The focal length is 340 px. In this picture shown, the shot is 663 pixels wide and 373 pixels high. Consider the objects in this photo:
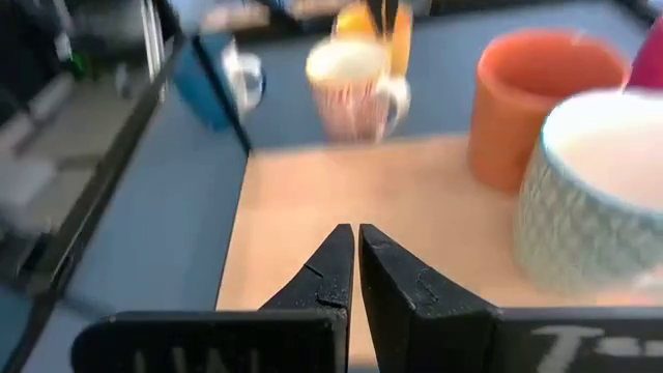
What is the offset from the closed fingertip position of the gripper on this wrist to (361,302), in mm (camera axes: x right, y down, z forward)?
(11, 63, 124)

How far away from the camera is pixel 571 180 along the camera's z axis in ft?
0.483

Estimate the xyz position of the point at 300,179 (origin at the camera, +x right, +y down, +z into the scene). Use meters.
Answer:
(-0.027, -0.003, 0.317)

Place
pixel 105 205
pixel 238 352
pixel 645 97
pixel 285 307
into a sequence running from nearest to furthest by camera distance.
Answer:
pixel 238 352, pixel 285 307, pixel 645 97, pixel 105 205

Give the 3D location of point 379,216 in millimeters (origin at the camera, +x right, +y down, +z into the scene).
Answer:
(42, 27, 280)

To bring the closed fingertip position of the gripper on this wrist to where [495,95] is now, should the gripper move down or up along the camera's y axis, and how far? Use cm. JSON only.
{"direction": "up", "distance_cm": 7.4}

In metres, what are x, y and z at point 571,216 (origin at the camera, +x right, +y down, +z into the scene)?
(0.112, 0.015, 0.155)

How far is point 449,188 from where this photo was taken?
290 mm

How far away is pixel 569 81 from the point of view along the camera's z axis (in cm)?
23.9

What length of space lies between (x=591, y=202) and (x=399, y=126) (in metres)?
0.259

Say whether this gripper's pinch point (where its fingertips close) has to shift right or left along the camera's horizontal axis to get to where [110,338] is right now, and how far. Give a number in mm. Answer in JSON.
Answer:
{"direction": "left", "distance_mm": 33}

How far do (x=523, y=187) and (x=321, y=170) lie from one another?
17.8 cm

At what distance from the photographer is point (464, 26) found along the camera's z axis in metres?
0.516

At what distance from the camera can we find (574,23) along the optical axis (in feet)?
1.571

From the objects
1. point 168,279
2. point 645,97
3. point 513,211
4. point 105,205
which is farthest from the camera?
point 105,205

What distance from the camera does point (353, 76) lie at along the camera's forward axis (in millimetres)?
330

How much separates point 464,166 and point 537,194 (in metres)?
0.135

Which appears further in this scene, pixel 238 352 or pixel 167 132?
pixel 167 132

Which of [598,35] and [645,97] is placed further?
[598,35]

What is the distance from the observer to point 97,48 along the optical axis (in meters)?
0.605

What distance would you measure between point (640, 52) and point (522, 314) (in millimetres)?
295

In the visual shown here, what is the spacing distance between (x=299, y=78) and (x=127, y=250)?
31.2cm

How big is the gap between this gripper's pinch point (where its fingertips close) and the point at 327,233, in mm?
169

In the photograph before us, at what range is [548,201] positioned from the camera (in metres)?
0.164

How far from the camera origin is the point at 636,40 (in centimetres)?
43.3

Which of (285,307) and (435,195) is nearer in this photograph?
(285,307)

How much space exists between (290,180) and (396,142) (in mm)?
110
